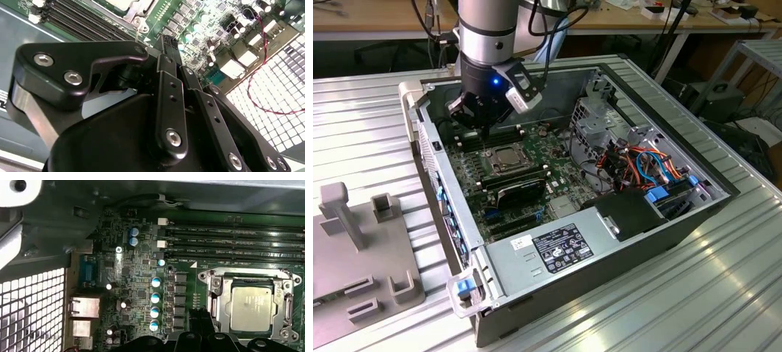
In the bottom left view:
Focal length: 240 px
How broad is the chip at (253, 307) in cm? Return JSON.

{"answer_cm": 4.0}

